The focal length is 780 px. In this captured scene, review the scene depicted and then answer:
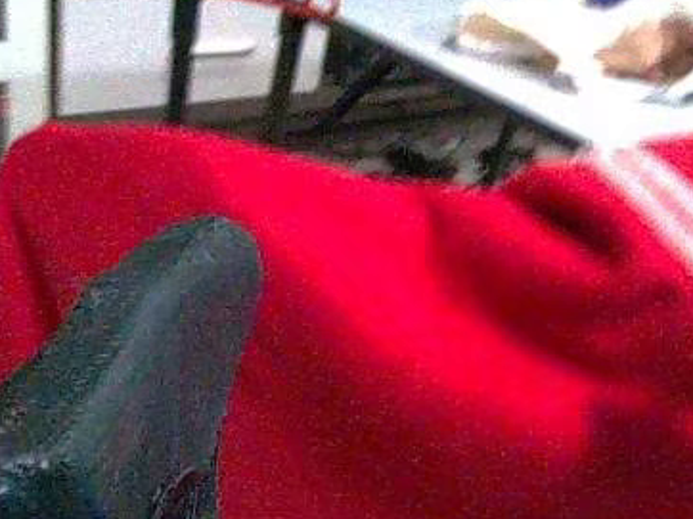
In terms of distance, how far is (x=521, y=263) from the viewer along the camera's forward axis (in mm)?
116

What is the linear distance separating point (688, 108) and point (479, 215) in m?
0.771

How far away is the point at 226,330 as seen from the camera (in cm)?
9.5

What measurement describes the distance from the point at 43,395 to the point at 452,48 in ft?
2.591

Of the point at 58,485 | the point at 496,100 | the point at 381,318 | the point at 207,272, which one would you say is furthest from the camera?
the point at 496,100

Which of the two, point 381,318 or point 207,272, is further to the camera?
point 381,318

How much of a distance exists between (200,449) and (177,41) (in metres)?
0.776

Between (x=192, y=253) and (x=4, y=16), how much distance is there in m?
1.092

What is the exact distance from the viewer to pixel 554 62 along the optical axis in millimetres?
790

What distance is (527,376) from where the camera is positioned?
0.111 metres

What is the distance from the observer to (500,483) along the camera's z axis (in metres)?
0.106

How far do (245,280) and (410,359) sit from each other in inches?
1.04

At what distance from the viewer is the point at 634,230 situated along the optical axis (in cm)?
11.4

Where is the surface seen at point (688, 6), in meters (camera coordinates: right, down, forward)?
(0.375, -0.277, 0.797)

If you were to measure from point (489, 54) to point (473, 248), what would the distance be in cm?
73.3

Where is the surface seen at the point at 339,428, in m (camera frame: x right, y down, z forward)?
(-0.001, 0.024, 0.114)

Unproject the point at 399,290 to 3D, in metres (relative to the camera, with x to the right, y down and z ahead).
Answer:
(0.008, 0.005, 0.119)

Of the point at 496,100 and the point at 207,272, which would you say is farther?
the point at 496,100

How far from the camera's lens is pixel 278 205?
126 mm

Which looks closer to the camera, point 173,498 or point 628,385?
point 173,498

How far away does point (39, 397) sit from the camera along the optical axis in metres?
0.066

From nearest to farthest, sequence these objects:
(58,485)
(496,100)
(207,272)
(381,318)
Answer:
1. (58,485)
2. (207,272)
3. (381,318)
4. (496,100)

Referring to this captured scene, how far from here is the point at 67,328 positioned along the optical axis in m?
0.073
